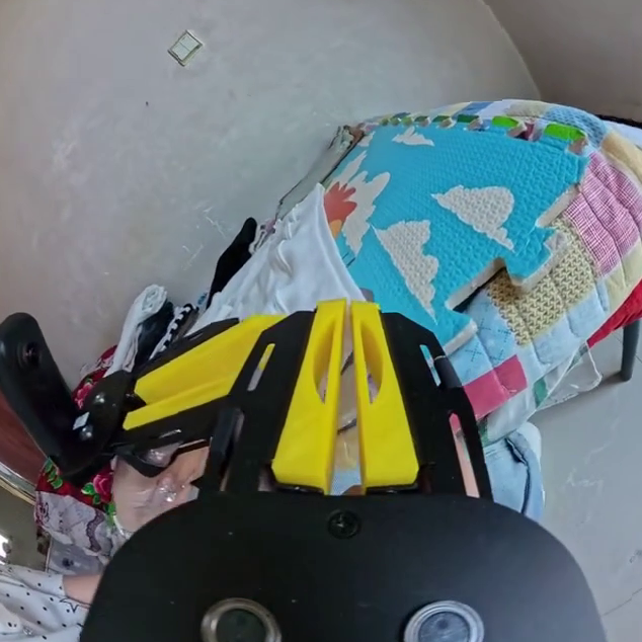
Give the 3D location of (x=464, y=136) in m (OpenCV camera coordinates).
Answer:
(0.204, -0.265, 0.322)

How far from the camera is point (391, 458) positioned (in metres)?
0.063

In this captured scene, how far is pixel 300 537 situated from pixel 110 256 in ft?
5.157

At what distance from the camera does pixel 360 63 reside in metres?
0.859

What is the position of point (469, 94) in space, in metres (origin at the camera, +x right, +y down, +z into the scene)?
(0.676, -1.049, 0.945)

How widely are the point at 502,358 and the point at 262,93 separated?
47.92 inches

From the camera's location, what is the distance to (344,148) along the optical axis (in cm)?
78.4

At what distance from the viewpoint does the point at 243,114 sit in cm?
93.4

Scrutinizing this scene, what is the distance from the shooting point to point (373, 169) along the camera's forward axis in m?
0.487

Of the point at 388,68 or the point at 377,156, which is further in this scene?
the point at 388,68

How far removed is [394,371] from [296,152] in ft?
3.954

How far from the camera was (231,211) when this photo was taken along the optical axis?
115.2cm

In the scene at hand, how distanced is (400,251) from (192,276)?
4.014ft

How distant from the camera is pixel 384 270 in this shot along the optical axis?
1.015ft

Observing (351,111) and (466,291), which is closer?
(466,291)

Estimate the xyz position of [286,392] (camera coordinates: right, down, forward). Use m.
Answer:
(-0.010, 0.020, 0.080)

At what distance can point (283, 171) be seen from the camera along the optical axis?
1.087 metres

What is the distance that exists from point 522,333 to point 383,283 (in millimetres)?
151

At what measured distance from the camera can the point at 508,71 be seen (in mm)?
861

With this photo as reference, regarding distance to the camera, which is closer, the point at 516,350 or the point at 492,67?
the point at 516,350

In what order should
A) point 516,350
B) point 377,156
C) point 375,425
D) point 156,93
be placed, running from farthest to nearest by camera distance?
point 156,93
point 377,156
point 516,350
point 375,425

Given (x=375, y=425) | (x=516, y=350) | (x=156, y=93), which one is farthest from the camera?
(x=156, y=93)

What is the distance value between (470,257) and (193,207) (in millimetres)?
1205
